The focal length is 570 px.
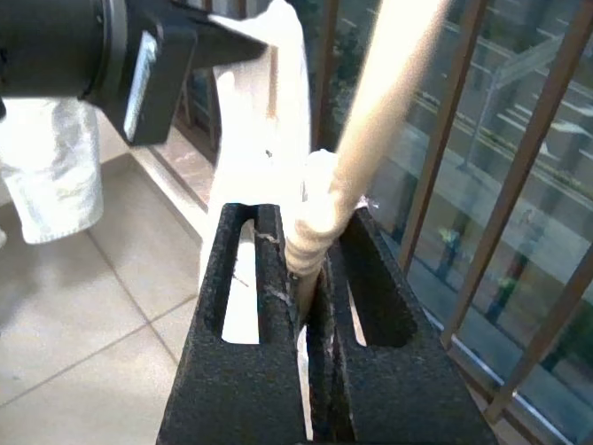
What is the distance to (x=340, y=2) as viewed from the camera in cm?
89.5

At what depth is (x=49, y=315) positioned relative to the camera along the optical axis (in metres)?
1.483

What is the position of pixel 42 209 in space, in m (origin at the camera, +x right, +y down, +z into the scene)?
(-0.517, -0.026, 1.116)

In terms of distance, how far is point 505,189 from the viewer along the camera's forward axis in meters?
0.782

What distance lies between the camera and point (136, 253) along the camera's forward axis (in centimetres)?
159.6

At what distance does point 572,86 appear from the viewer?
656 mm

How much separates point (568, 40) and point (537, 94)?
8.6 cm

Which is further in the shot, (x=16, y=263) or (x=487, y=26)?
(x=16, y=263)

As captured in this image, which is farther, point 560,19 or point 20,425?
point 20,425

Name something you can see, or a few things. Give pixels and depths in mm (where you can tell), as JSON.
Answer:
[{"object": "garment", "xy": [261, 116]}, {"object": "white towel", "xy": [52, 161], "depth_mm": 1051}]

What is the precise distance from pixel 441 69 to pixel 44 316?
1197mm

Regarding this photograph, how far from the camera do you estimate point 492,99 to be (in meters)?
0.753

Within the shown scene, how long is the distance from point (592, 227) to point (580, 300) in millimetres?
103

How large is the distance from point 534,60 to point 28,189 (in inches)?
35.39

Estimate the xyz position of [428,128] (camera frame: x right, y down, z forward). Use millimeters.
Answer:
(195, -142, 868)

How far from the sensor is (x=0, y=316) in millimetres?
1484

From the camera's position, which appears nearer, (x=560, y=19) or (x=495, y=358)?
(x=560, y=19)

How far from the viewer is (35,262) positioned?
1594 millimetres
